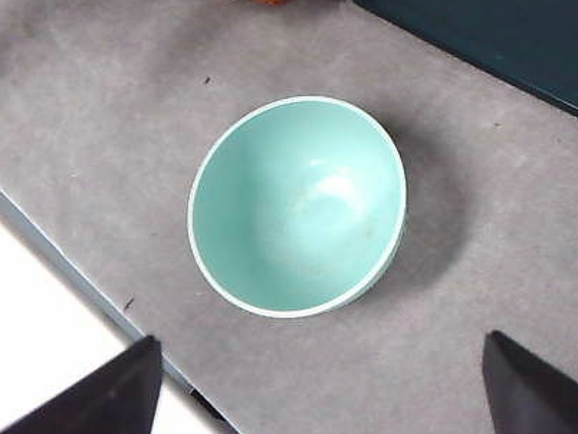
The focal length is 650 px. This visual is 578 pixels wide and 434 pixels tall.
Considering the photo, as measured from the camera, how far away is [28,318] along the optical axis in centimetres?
43.5

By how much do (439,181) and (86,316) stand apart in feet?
0.771

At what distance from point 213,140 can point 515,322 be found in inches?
8.66

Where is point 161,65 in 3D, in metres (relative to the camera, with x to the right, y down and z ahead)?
(-0.090, -0.108, 0.461)

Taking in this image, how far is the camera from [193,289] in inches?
15.80

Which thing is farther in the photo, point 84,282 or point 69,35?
point 69,35

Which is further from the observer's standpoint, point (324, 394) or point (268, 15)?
point (268, 15)

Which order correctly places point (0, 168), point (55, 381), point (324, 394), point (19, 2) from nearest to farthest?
point (324, 394), point (55, 381), point (0, 168), point (19, 2)

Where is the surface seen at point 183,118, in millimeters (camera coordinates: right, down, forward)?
(-71, -67, 442)

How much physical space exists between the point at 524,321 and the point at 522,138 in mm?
101

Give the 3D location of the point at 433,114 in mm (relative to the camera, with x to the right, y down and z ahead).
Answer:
(86, -61, 379)

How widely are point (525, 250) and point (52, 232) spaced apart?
306 millimetres

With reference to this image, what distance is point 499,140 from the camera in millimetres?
360

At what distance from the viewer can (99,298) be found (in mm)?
425

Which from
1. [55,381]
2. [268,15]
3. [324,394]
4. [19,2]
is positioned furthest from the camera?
[19,2]

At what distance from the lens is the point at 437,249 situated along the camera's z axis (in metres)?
0.355

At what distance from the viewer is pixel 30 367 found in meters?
0.422

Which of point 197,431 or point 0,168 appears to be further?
point 0,168

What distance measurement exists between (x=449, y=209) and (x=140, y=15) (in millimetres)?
276

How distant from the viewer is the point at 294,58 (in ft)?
1.395

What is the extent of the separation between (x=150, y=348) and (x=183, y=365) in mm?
280

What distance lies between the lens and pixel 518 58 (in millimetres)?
365

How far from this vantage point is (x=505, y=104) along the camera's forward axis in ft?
1.195
